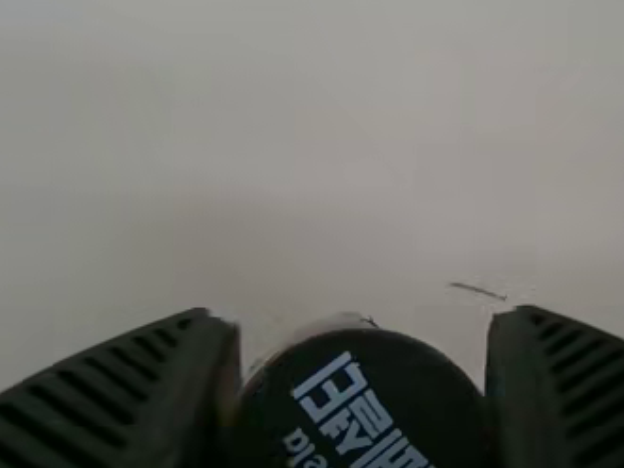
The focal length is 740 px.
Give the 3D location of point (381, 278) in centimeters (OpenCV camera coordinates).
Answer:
(2.7, 1.7, 28.4)

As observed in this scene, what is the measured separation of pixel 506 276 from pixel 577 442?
20.3 cm

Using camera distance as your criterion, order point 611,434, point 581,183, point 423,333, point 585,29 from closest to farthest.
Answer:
point 611,434, point 423,333, point 581,183, point 585,29

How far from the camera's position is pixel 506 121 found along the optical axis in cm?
31.5

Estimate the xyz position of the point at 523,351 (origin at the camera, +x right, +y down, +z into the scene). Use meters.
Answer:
(0.032, 0.018, 0.107)

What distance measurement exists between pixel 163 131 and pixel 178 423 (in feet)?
0.76

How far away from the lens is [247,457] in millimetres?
100

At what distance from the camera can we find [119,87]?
325 millimetres

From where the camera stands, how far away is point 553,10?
34.2cm

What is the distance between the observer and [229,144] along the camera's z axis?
0.31 metres

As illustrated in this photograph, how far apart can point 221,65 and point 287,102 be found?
0.03 metres

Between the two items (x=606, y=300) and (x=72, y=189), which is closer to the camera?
(x=606, y=300)

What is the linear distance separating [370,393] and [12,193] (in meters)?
0.24

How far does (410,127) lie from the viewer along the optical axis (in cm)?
31.4

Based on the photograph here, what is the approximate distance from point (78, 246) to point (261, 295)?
72 millimetres

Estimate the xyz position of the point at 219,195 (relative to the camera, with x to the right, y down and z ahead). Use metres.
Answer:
(-0.036, -0.015, 0.302)

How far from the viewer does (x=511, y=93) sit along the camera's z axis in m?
0.32

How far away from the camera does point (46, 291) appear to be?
0.29 metres

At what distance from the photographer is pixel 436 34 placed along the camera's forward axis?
33.6 cm

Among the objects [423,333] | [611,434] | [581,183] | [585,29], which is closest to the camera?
[611,434]

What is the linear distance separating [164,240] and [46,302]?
48 millimetres

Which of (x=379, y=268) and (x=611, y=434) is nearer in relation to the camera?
(x=611, y=434)
